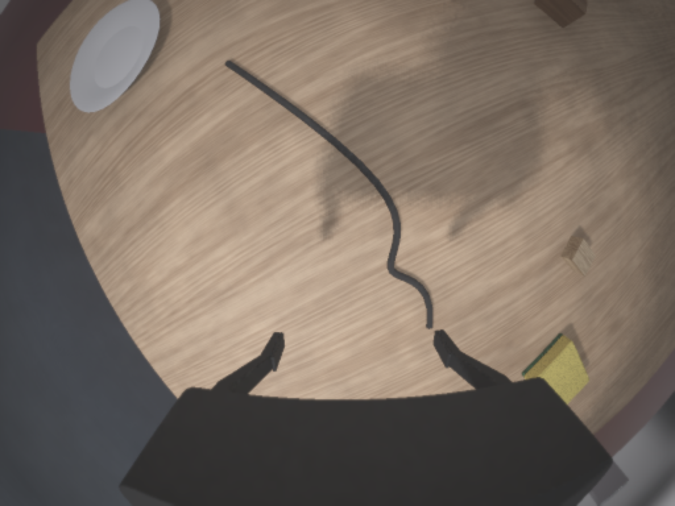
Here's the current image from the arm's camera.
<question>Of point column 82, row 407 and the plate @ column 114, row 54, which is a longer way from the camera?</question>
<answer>point column 82, row 407</answer>
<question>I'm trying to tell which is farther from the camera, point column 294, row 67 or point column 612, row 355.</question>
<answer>point column 612, row 355</answer>
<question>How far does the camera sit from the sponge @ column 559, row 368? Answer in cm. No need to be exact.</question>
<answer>24 cm</answer>
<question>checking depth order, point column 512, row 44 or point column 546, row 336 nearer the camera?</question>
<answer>point column 512, row 44</answer>
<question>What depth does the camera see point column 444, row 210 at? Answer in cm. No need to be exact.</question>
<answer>23 cm</answer>
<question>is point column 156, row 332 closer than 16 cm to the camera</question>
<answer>no</answer>
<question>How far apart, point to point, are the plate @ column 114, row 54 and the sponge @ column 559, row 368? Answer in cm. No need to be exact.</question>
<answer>63 cm</answer>
